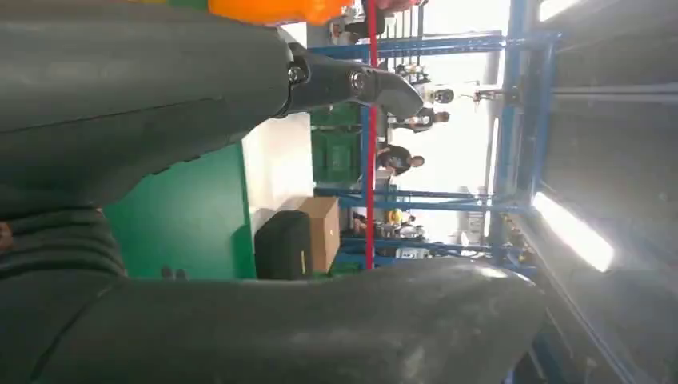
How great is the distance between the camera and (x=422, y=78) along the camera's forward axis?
3.889 metres

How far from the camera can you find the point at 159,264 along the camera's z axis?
562 millimetres
